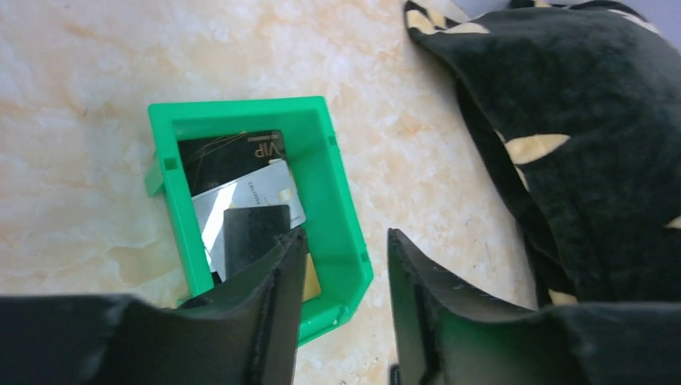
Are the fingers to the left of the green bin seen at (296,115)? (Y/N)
N

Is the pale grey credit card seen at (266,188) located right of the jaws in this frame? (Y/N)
N

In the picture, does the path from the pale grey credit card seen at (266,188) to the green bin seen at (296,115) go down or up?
up

